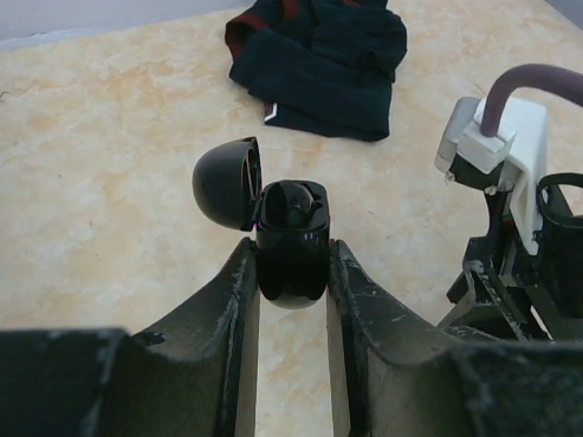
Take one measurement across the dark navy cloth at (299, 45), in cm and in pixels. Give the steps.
True size ≈ 20.7 cm
Opposite edges: (226, 31), (397, 64)
Size in the image = √((397 - 226)² + (64 - 31)²) = 174 px
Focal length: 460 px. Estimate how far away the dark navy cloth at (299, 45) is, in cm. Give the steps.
Depth = focal length · true size / size in the image = 460 · 20.7 / 174 = 54.7 cm
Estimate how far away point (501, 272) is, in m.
0.236
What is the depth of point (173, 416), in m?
0.052
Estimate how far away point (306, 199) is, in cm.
12.7
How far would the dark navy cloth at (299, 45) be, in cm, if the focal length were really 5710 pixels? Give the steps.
Depth = focal length · true size / size in the image = 5710 · 20.7 / 174 = 679.3 cm
